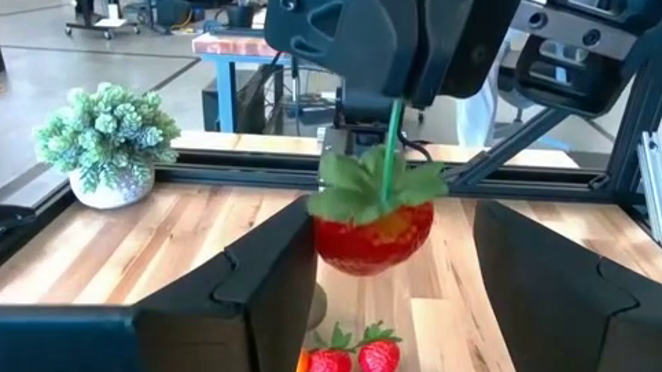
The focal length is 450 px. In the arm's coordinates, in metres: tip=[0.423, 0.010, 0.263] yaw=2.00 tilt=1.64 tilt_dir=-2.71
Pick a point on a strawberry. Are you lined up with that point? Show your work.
Strawberry: pixel (374, 227)
Spot straight below the gripper: (399, 224)
Error right in the picture ≈ -0.007 m
Error up in the picture ≈ -0.007 m
Picture right, in the arm's axes = (cos(yaw), sin(yaw)) = (cos(2.00), sin(2.00)) = (-0.416, 0.909)
Picture up, in the arm's axes = (-sin(yaw), cos(yaw)) = (-0.909, -0.416)
Move = error right × picture right + error up × picture up = -0.007 × (-0.416, 0.909) + (-0.007) × (-0.909, -0.416) = (0.009, -0.003) m
Goal = tip + move = (0.423, 0.010) + (0.009, -0.003) = (0.432, 0.007) m
Length of the move = √(0.009² + (-0.003)²) = 0.009 m
Lined up (within 0.02 m)? 0.009 < 0.02, so yes
